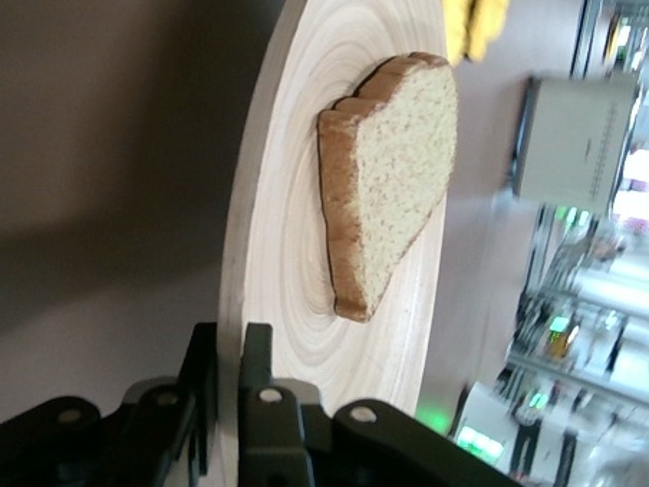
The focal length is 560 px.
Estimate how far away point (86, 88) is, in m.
0.20
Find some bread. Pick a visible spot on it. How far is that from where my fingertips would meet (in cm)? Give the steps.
Where the fingertips would meet: pixel (230, 377), depth ≈ 16.4 cm
Bread: pixel (386, 138), depth ≈ 25.2 cm
Forward = object depth - fingertip depth = 25.2 - 16.4 = 8.8 cm
Right of the fingertips ≈ 6.5 cm
Down from the fingertips ≈ -7.5 cm
Total distance = √(forward² + right² + down²) = √(8.8² + 6.5² + (-7.5)²) = 13.3 cm
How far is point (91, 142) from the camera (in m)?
0.21
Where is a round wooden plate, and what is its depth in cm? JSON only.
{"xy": [362, 6], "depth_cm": 23.3}
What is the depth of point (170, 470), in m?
0.09
